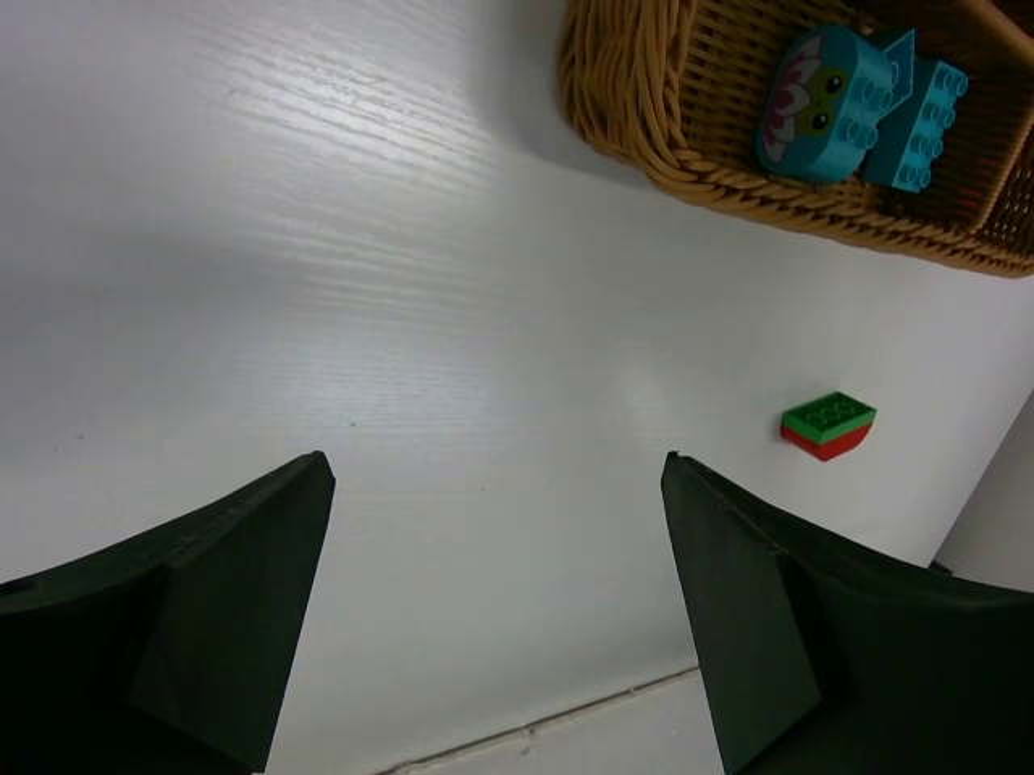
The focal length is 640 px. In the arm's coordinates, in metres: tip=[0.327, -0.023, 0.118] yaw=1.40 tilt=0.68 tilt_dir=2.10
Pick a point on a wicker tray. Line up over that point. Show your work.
Wicker tray: pixel (666, 79)
Spot straight below the gripper: (341, 325)
Gap right in the picture: about 0.091 m
Gap up in the picture: about 0.083 m
Picture right, in the arm's axes = (cos(yaw), sin(yaw)) = (cos(1.40), sin(1.40)) = (0.170, 0.985)
Picture up, in the arm's axes = (-sin(yaw), cos(yaw)) = (-0.985, 0.170)
Move = gap right * picture right + gap up * picture up = 0.091 * (0.170, 0.985) + 0.083 * (-0.985, 0.170) = (-0.066, 0.104) m
Goal = tip + move = (0.327, -0.023) + (-0.066, 0.104) = (0.261, 0.081) m
Distance to move = sqrt((-0.066)^2 + 0.104^2) = 0.123 m
Lined up before moving (within 0.02 m)? 0.123 >= 0.02, so no
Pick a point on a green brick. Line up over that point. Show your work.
Green brick: pixel (831, 415)
Spot straight below the gripper: (341, 325)
Gap right in the picture: about 0.327 m
Gap up in the picture: about -0.129 m
Picture right, in the arm's axes = (cos(yaw), sin(yaw)) = (cos(1.40), sin(1.40)) = (0.170, 0.985)
Picture up, in the arm's axes = (-sin(yaw), cos(yaw)) = (-0.985, 0.170)
Move = gap right * picture right + gap up * picture up = 0.327 * (0.170, 0.985) + (-0.129) * (-0.985, 0.170) = (0.183, 0.300) m
Goal = tip + move = (0.327, -0.023) + (0.183, 0.300) = (0.510, 0.277) m
Distance to move = sqrt(0.183^2 + 0.300^2) = 0.351 m
Lined up before moving (within 0.02 m)? 0.351 >= 0.02, so no
